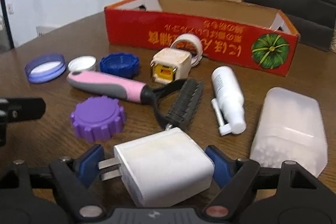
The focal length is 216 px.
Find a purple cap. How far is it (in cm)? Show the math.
Pixel: (97, 118)
Opposite edges: (71, 122), (125, 116)
Apparent span = sqrt((125 - 71)^2 + (122 - 116)^2) = 54 px
Physical span: about 5.3 cm
Distance = focal length * physical span / apparent span = 216 * 5.3 / 54 = 21.2 cm
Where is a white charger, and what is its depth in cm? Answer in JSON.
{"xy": [164, 171], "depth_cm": 11.3}
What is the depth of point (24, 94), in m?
0.261
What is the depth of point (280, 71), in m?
0.294
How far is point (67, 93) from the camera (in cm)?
26.1
